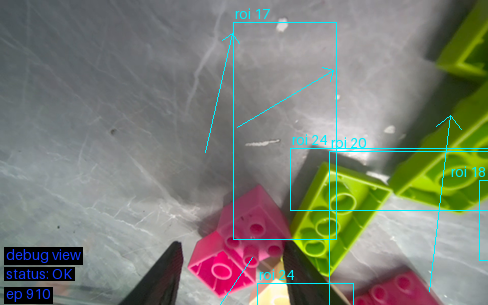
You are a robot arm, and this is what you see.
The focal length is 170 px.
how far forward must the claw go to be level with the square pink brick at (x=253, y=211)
6 millimeters
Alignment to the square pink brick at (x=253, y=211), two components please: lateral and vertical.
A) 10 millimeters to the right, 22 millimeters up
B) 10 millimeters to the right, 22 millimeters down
A
